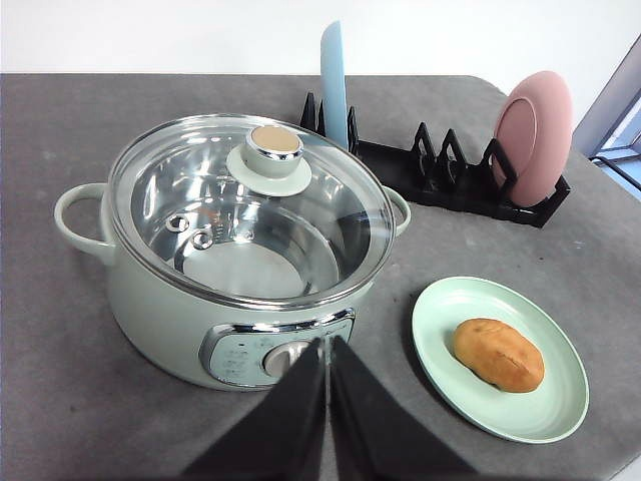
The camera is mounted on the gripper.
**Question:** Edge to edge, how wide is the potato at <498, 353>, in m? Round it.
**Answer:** It's about 0.06 meters across.

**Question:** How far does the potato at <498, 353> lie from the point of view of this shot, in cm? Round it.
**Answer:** Estimated at 46 centimeters.

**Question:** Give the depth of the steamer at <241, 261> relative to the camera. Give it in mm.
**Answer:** It's roughly 498 millimeters from the lens.

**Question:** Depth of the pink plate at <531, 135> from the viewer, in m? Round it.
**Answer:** 0.64 meters.

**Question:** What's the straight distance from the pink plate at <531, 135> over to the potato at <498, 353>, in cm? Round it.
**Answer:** Looks like 33 centimeters.

